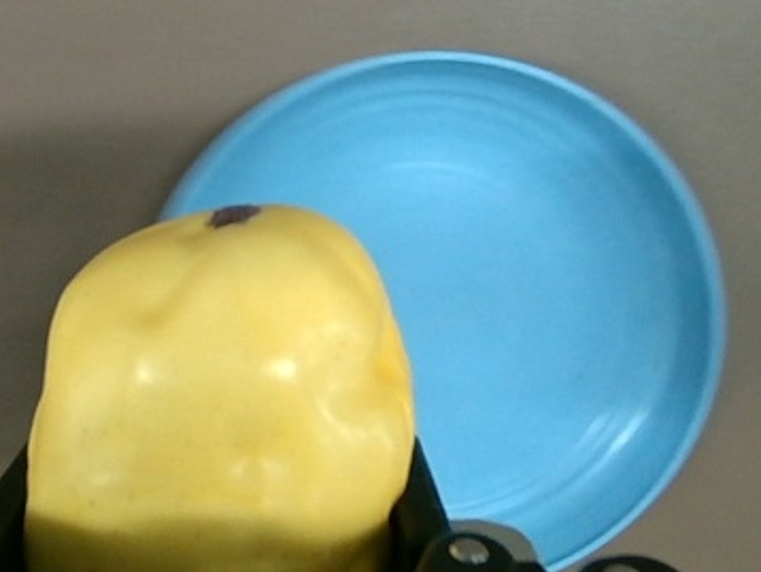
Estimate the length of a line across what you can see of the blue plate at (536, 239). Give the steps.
Actual size ≈ 18.0 cm
Opposite edges: (312, 77), (681, 463)
Size in the image = √((681 − 312)² + (463 − 77)²) = 534 px
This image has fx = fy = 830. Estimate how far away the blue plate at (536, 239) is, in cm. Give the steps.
Distance from the camera = focal length × actual size / size in the image = 830 × 18.0 / 534 = 28.0 cm
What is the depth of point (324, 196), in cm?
28.7
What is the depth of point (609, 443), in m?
0.29
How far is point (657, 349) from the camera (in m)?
0.28
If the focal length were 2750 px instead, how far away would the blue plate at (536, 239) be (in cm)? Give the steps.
Distance from the camera = focal length × actual size / size in the image = 2750 × 18.0 / 534 = 92.7 cm
